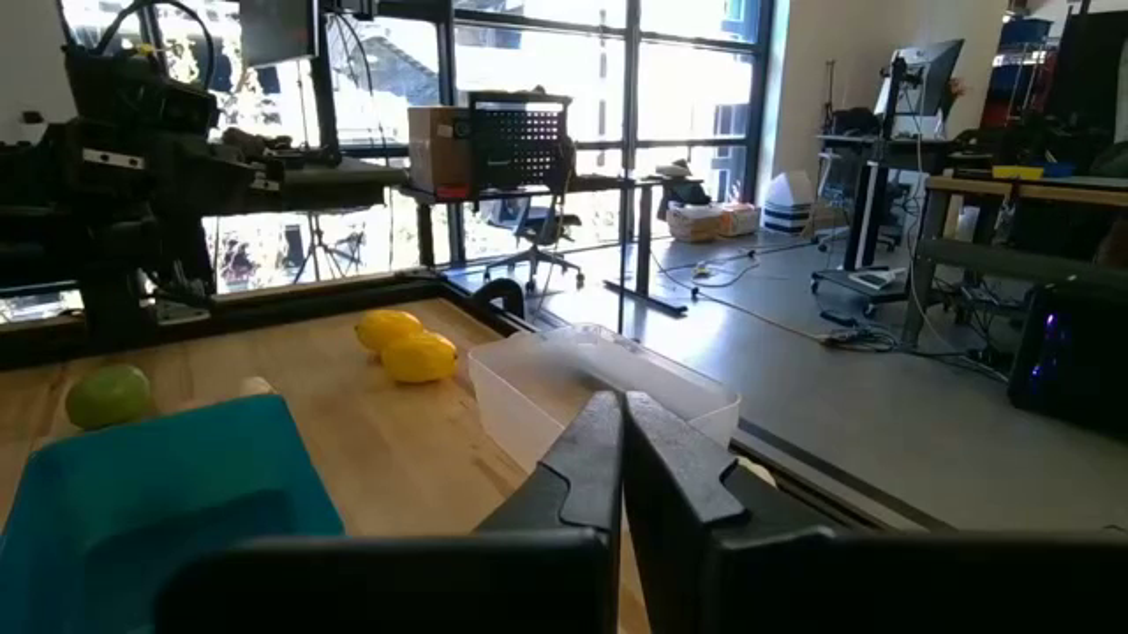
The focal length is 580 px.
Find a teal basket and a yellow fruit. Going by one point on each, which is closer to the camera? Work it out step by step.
Teal basket: pixel (147, 493), depth ≈ 34.9 cm
Yellow fruit: pixel (420, 358), depth ≈ 52.9 cm
Comparison: 34.9 < 52.9
Closer to the camera: teal basket
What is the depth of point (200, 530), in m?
0.347
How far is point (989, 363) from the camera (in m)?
2.651
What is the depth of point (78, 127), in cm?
44.0
